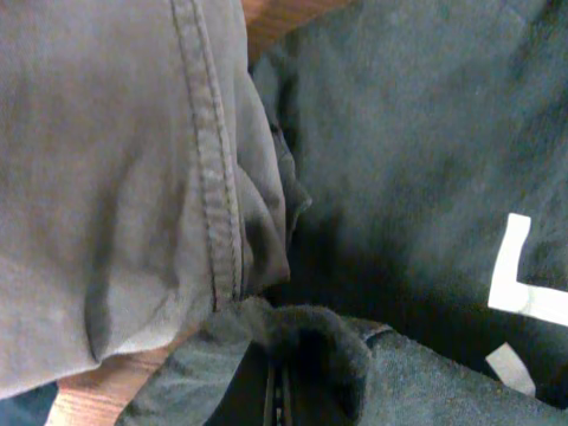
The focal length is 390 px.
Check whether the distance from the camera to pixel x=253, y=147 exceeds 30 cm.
No
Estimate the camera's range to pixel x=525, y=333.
17.9 cm
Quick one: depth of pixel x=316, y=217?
17.5 cm
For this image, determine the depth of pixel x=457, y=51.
17.4 cm
